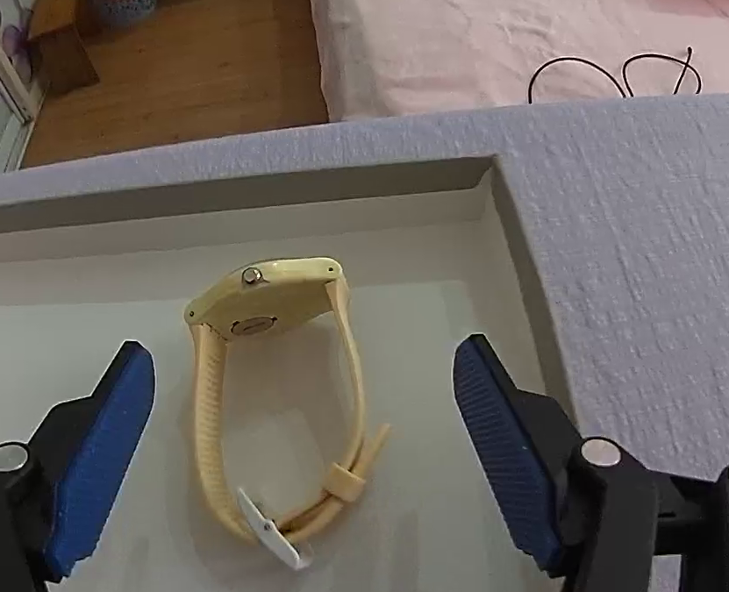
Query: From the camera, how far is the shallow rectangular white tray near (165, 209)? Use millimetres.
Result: I'd estimate 178 mm.
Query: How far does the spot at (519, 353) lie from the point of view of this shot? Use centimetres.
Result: That's 15.8 cm.
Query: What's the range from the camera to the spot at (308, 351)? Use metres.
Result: The camera is 0.172 m from the spot at (308, 351).
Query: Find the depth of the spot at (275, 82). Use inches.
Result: The depth is 51.5 in.
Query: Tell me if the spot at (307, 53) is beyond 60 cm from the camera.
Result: yes
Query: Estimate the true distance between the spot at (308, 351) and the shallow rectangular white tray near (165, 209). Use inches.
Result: My estimate is 2.8 in.
